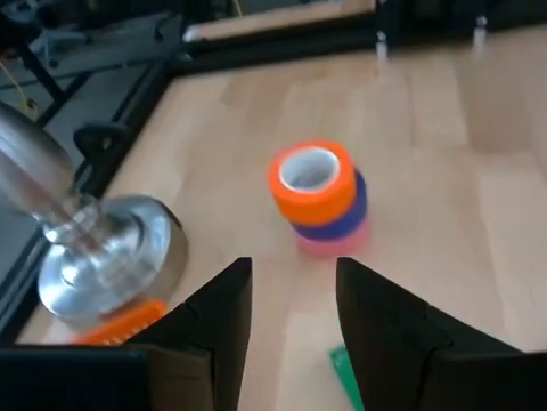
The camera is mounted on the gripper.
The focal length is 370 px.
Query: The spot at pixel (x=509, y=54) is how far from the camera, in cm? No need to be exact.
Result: 40 cm
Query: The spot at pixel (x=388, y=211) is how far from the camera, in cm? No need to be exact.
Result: 31 cm
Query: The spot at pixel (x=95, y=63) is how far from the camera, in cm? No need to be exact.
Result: 302 cm
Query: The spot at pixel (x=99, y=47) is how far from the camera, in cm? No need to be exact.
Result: 325 cm
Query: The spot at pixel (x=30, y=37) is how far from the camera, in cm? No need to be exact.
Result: 329 cm
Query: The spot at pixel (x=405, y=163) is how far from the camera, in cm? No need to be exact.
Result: 34 cm
